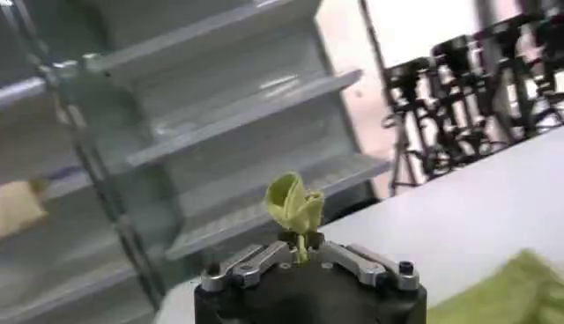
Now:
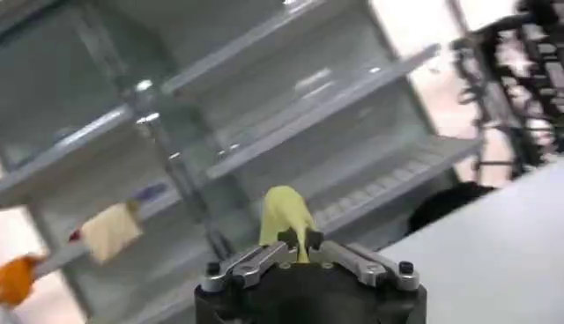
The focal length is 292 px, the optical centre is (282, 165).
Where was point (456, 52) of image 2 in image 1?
[384, 80]
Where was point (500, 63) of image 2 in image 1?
[417, 97]
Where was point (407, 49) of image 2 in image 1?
[345, 69]
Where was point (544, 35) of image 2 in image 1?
[453, 78]
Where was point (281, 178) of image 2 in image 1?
[209, 175]
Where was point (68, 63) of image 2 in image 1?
out of view
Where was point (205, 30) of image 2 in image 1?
[151, 15]
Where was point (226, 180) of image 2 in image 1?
[152, 170]
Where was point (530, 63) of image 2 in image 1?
[436, 101]
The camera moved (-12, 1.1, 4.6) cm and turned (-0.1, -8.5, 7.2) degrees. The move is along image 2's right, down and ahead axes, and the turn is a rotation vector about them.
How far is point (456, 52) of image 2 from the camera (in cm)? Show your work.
Same point in image 1: (384, 80)
Lens distortion: small
Without the rotation = (384, 80) rotated by (0.1, 8.5, -7.2) degrees = (423, 58)
Disparity in x = 423 − 456 = -33 px
Pixels from centre = 423 − 282 = 141 px
Depth = (focal length × move right − pixels from centre × move ahead) / disparity = (292 × (-12) − 141 × 4.6) / (-33) = (-3504 − 648.6) / (-33) = -4152.6 / (-33) = 125.8 cm
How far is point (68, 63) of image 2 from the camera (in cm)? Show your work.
Same point in image 1: out of view, so can't triangulate
Depth by eye ≈ 112.7 cm
